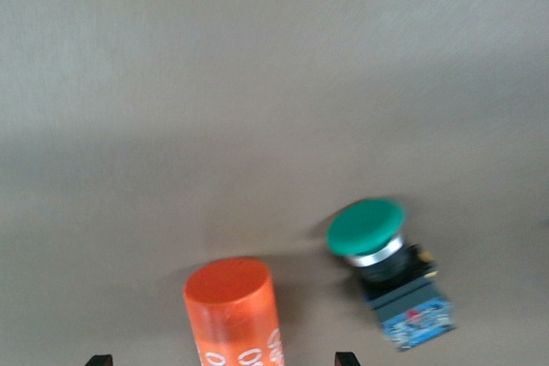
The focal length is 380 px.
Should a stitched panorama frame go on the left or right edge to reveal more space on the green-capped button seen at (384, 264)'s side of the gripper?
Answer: right
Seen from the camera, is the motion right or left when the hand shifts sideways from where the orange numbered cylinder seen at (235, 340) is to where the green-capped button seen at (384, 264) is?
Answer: right
